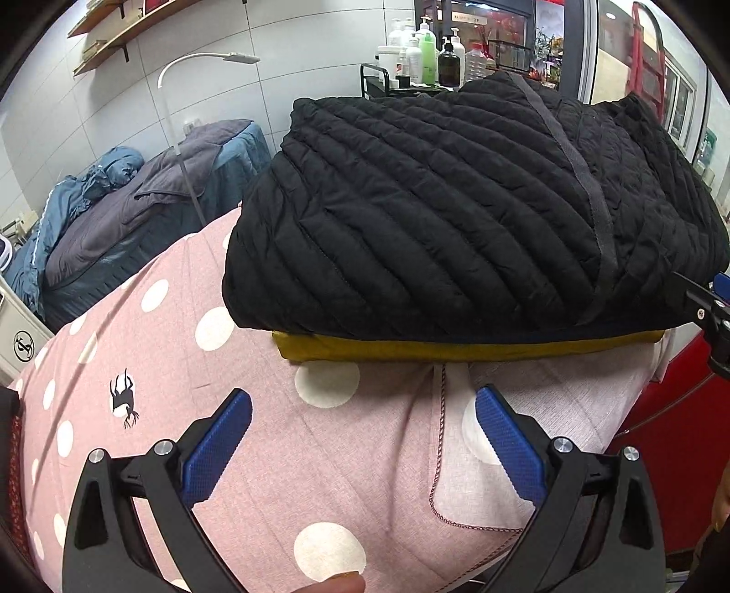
Are the camera and the surface at (336, 399) separated by more than 20 cm? (yes/no)
=> Yes
Give me the range from the camera to the surface at (376, 349). Report lengths in cm. Reply in plain English.
=> The depth is 27.8 cm.
Between the surface at (568, 416) and the surface at (504, 494), which is at greater depth? Reply in plain English.
=> I'd go with the surface at (568, 416).
Estimate the distance between the camera and the surface at (346, 116). Report lengths in cm. Reply in plain English.
=> Around 22.2 cm.
